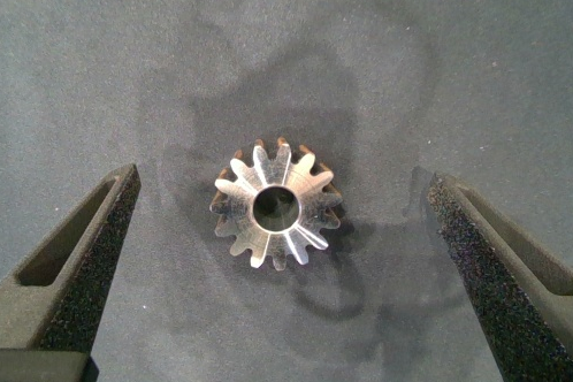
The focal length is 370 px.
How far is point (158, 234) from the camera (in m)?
0.149
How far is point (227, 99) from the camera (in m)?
0.137
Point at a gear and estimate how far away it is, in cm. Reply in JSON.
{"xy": [274, 204], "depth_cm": 13.2}
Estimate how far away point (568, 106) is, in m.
0.136
